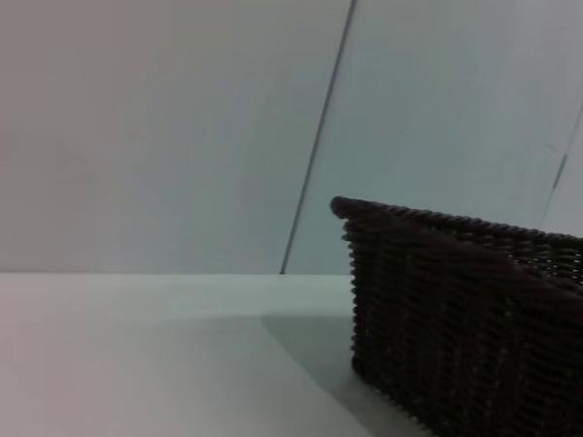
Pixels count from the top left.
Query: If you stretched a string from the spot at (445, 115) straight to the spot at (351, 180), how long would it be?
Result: 13 centimetres
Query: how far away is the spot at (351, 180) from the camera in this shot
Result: 62 centimetres
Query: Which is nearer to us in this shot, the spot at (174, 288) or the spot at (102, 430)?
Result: the spot at (102, 430)
